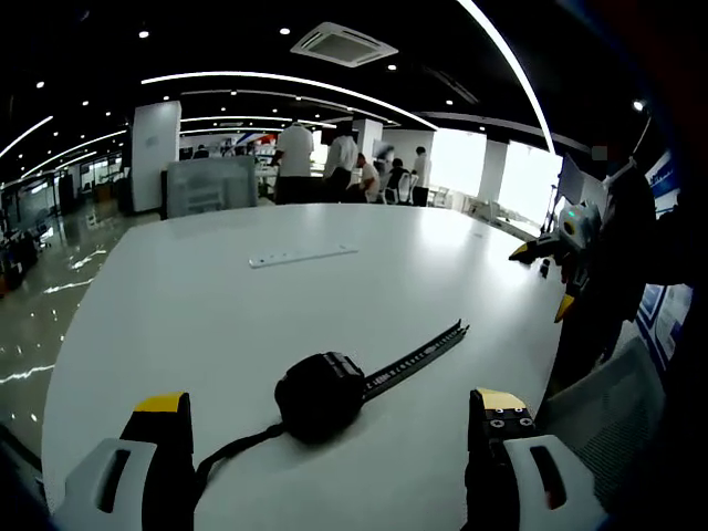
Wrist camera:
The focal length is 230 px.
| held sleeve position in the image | not visible |
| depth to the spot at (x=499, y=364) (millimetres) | 309 |
